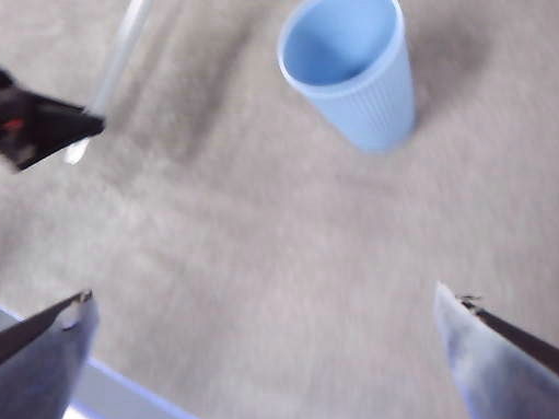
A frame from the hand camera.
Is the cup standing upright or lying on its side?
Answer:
Standing upright
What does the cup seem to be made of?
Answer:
Probably plastic
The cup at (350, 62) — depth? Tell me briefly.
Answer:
About 38.4 centimetres.
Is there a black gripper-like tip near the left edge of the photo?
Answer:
Yes, there is
